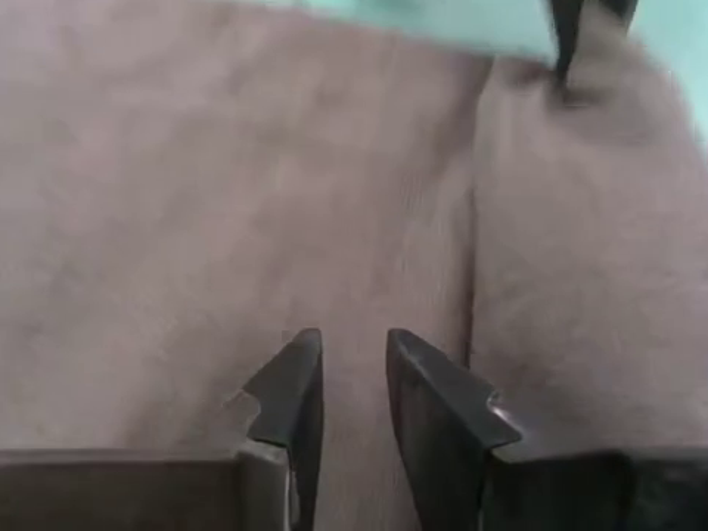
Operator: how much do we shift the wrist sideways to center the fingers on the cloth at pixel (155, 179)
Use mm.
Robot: Probably 66mm to the left.
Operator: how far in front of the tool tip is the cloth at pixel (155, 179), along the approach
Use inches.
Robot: It's 3.0in.
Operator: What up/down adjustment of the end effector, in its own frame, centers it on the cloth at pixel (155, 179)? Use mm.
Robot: Move 27mm up.
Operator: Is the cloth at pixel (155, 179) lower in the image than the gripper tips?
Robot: No.
